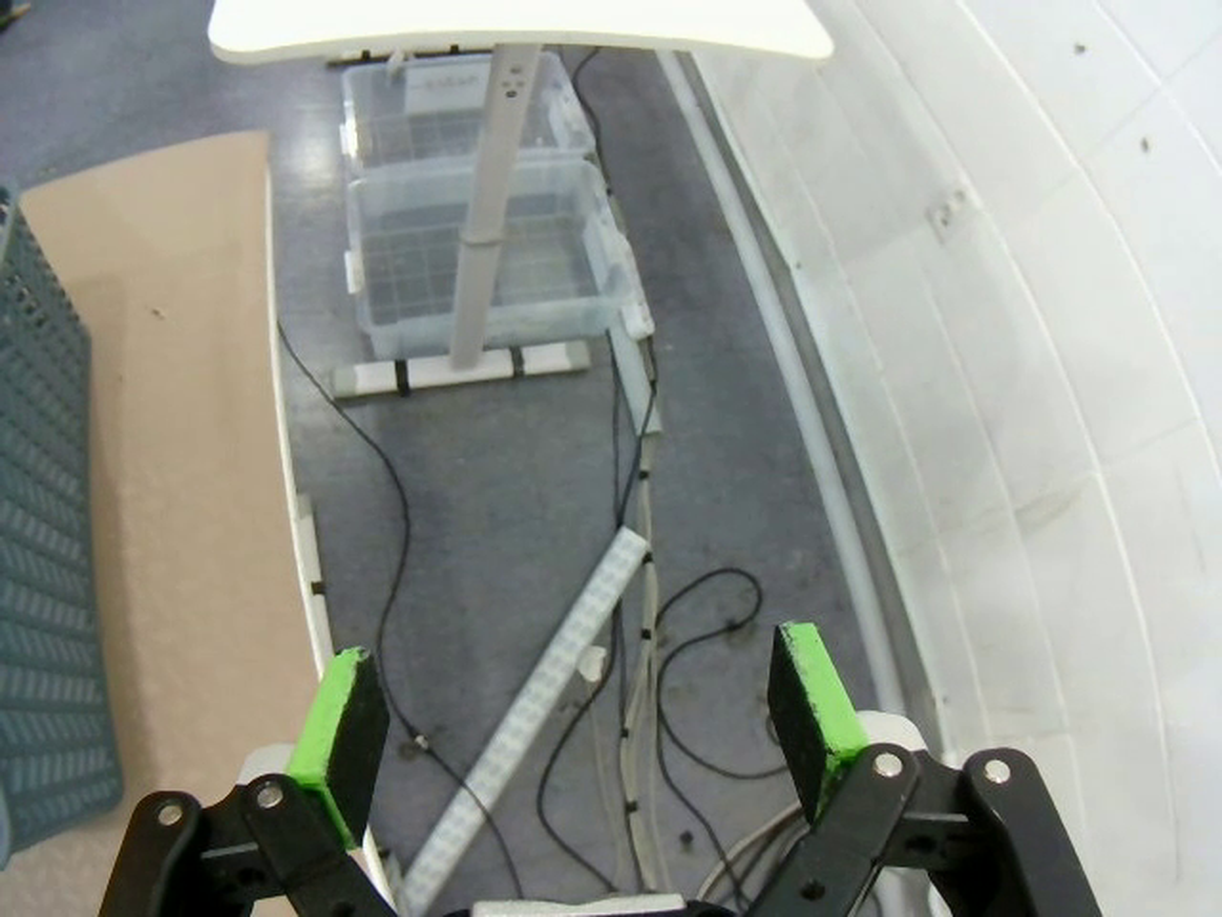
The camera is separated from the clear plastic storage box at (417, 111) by 149 cm.
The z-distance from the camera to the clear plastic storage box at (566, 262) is 147 cm.
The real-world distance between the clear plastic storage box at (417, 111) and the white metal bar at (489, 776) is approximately 147 cm.
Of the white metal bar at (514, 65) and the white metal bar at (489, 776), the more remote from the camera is the white metal bar at (489, 776).
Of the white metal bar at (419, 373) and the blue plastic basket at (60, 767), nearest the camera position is the blue plastic basket.
